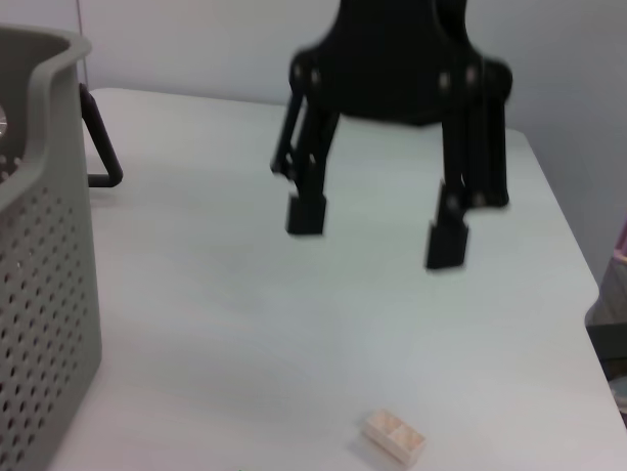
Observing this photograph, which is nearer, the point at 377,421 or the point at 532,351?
the point at 377,421

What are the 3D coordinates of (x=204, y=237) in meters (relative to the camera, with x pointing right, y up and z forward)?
(-0.092, -0.001, 0.522)

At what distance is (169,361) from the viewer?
0.386m

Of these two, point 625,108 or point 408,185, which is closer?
point 408,185

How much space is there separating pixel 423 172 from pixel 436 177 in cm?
1.6

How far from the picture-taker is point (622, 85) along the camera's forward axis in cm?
79.1

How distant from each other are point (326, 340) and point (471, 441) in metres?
0.112

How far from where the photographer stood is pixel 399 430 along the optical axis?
1.101 feet

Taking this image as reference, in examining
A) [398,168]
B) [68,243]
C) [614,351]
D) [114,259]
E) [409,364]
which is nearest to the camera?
[68,243]

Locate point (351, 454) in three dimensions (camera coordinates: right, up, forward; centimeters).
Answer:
(2.0, -11.7, 33.4)

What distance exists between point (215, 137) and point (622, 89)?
51.1 cm

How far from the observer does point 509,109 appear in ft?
2.688

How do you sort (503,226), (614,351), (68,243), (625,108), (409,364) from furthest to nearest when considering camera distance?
(614,351) → (625,108) → (503,226) → (409,364) → (68,243)

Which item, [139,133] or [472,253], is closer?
[472,253]

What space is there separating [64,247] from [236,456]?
5.44 inches

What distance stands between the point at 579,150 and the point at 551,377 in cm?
52.2

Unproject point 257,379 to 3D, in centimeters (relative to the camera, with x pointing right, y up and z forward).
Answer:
(-3.4, -8.7, 37.8)

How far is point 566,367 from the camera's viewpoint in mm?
409

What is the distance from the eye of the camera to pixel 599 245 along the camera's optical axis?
901mm

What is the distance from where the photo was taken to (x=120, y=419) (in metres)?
0.344

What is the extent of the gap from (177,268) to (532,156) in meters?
0.461

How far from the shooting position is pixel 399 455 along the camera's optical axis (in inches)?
12.88

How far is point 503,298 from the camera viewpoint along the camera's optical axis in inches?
18.63
